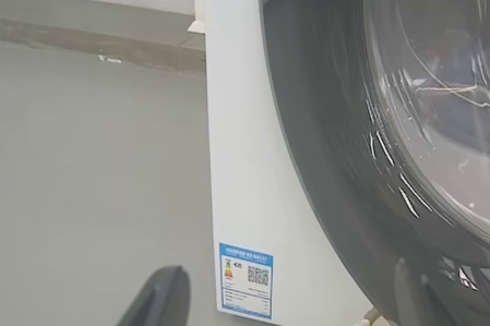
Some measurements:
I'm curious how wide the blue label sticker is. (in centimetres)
Approximately 7.1 cm

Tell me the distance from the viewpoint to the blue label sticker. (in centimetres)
Approximately 66.8 cm

